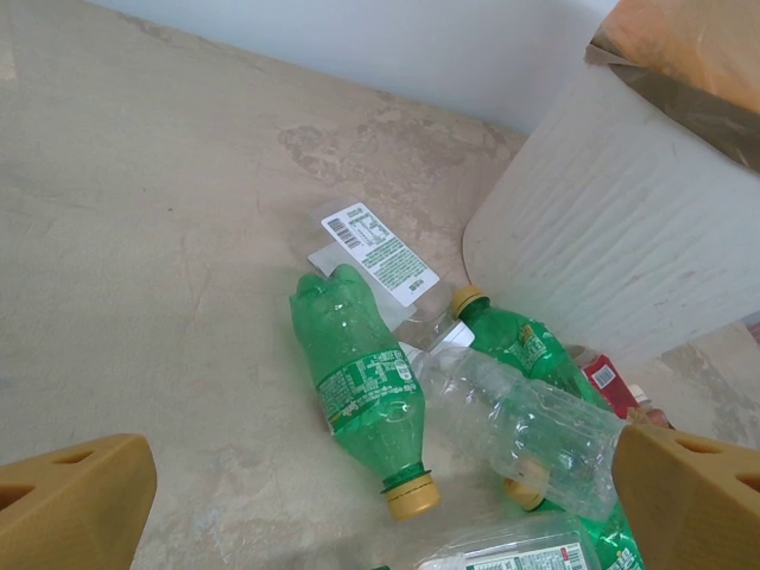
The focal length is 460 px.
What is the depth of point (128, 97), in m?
0.40
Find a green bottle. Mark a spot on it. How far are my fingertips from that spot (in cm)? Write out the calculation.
Where the fingertips would meet: pixel (379, 450), depth ≈ 9.4 cm
Green bottle: pixel (356, 380), depth ≈ 26.9 cm
Forward = object depth - fingertip depth = 26.9 - 9.4 = 17.5 cm
Right of the fingertips ≈ -1.1 cm
Down from the fingertips ≈ 2.3 cm
Distance = √(forward² + right² + down²) = √(17.5² + (-1.1)² + 2.3²) = 17.7 cm
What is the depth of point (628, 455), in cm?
8.7
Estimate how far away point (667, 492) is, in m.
0.07
